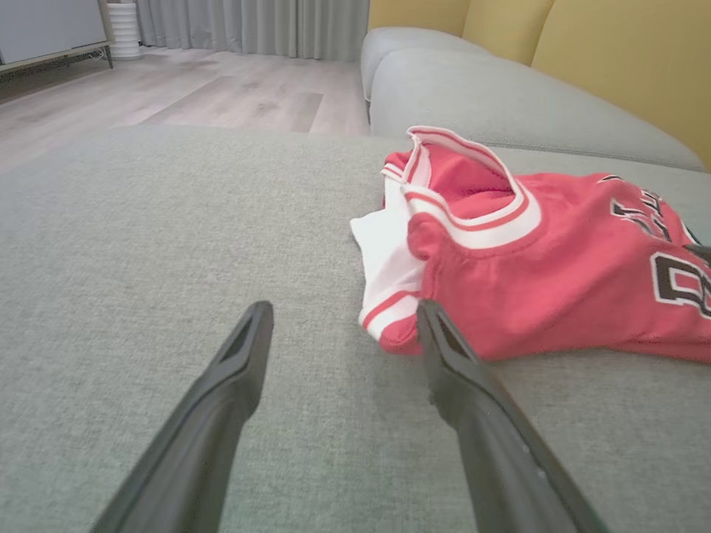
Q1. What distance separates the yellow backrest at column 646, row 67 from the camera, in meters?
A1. 0.88 metres.

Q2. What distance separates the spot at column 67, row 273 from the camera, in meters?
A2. 0.20 metres.

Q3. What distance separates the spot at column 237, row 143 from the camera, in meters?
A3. 0.38 metres.

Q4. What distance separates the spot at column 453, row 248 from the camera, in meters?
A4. 0.15 metres.

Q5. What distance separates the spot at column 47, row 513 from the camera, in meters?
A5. 0.11 metres.

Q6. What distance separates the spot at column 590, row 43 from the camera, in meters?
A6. 1.11 metres.

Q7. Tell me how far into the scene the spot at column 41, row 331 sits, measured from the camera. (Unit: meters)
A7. 0.17 metres.

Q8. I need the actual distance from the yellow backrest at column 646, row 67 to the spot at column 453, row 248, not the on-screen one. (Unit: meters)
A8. 1.09 metres.

